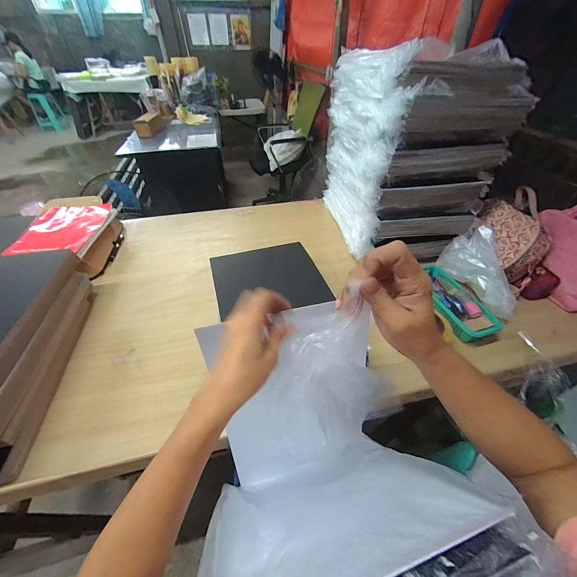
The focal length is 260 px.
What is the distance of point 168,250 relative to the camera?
910 millimetres

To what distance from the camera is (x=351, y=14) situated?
195.6cm

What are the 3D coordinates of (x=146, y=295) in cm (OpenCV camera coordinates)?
(-38.7, 1.9, 72.1)

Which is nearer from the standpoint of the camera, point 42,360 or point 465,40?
point 42,360

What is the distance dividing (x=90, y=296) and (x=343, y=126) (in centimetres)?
86.2

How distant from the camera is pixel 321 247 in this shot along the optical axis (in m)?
0.888

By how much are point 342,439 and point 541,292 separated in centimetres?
72.1

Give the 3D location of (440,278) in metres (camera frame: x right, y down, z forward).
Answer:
(0.414, -0.028, 0.720)

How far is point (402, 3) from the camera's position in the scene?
144.6 centimetres

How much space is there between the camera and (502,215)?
728 mm

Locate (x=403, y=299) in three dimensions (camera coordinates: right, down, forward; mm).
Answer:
(101, 10, 233)

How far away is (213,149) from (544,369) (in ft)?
8.463

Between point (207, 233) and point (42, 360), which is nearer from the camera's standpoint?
point (42, 360)

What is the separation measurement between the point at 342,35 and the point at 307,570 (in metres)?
2.572

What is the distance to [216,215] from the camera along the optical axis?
41.97 inches

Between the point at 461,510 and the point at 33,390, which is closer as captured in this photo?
the point at 461,510

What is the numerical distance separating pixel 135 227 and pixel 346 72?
2.872ft

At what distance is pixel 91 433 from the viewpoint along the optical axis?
472 millimetres

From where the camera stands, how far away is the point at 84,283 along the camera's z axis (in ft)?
2.195

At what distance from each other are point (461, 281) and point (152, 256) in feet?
3.062

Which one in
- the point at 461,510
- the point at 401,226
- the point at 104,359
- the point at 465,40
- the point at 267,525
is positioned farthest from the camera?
the point at 465,40

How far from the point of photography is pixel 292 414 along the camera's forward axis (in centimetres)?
30.2

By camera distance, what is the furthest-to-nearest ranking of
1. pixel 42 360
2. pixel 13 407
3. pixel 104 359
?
pixel 104 359
pixel 42 360
pixel 13 407
